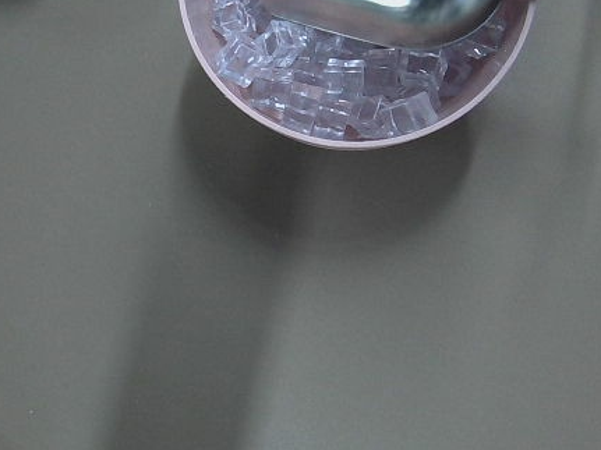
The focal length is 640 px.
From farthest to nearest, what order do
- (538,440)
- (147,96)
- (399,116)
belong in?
1. (147,96)
2. (538,440)
3. (399,116)

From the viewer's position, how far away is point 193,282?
42.7 centimetres

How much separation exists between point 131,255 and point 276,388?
0.426 feet

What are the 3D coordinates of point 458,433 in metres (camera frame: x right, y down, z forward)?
(0.099, 0.131, 0.413)

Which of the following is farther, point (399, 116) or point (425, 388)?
point (425, 388)

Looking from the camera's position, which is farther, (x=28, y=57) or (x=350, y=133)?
(x=28, y=57)

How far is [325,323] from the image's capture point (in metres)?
0.423

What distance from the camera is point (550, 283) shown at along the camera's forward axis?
0.424m

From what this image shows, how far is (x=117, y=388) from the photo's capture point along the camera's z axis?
0.420 meters

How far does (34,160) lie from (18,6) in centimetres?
11.6

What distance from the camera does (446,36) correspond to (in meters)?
0.351

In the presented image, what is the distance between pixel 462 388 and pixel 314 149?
7.14 inches

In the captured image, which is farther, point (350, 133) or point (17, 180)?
point (17, 180)

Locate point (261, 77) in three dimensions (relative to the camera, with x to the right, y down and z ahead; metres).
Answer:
(-0.024, -0.090, 0.387)

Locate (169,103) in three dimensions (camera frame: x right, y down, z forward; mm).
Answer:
(-91, -84, 443)

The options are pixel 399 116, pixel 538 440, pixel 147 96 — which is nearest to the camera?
pixel 399 116

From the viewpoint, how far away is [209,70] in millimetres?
349

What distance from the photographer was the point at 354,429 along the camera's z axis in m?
0.414

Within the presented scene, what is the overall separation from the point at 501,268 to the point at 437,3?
17.8 centimetres

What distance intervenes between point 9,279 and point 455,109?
1.010 ft

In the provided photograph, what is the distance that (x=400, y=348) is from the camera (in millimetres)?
420

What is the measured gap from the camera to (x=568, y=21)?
1.459ft

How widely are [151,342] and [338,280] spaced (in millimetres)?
129
